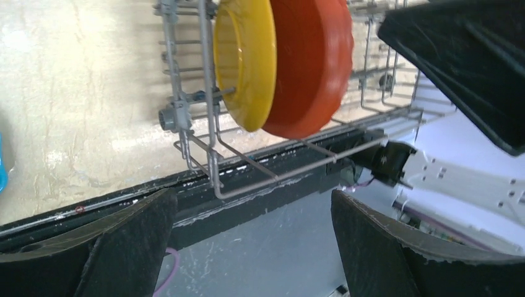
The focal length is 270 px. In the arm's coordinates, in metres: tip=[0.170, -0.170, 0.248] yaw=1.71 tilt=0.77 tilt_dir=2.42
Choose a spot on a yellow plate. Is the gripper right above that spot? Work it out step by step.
Yellow plate: pixel (245, 43)
Where the gripper would land: (143, 112)
Error right in the image ≈ 0.053 m
Error up in the image ≈ 0.079 m
Image right, in the arm's axes = (cos(yaw), sin(yaw)) = (cos(1.71), sin(1.71)) = (-0.139, 0.990)
Image up, in the arm's axes = (-sin(yaw), cos(yaw)) = (-0.990, -0.139)
Move = error right × image right + error up × image up = 0.053 × (-0.139, 0.990) + 0.079 × (-0.990, -0.139) = (-0.086, 0.041) m
New position = tip + move = (0.170, -0.170) + (-0.086, 0.041) = (0.084, -0.129) m
Distance to move = √((-0.086)² + 0.041²) = 0.095 m
Lined up (within 0.02 m)? 0.095 ≥ 0.02, so no
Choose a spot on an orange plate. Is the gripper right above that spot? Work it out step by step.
Orange plate: pixel (312, 21)
Where the gripper would land: (143, 112)
Error right in the image ≈ 0.099 m
Error up in the image ≈ 0.097 m
Image right, in the arm's axes = (cos(yaw), sin(yaw)) = (cos(1.71), sin(1.71)) = (-0.139, 0.990)
Image up, in the arm's axes = (-sin(yaw), cos(yaw)) = (-0.990, -0.139)
Move = error right × image right + error up × image up = 0.099 × (-0.139, 0.990) + 0.097 × (-0.990, -0.139) = (-0.110, 0.085) m
New position = tip + move = (0.170, -0.170) + (-0.110, 0.085) = (0.060, -0.085) m
Distance to move = √((-0.110)² + 0.085²) = 0.139 m
Lined up (within 0.02 m)? 0.139 ≥ 0.02, so no
